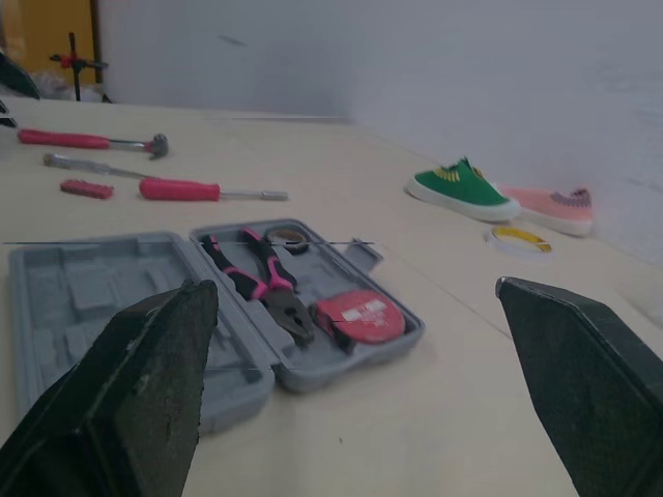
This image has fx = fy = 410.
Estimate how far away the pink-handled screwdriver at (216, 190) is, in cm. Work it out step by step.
Actual span ≈ 17.2 cm
Opposite edges: (139, 188), (287, 193)
Span in the image = √((287 − 139)² + (193 − 188)²) = 148 px
Distance from the camera = focal length × actual span ÷ span in the image = 410 × 17.2 ÷ 148 = 47.6 cm
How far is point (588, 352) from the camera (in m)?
0.066
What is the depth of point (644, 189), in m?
0.574
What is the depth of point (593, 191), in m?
0.625
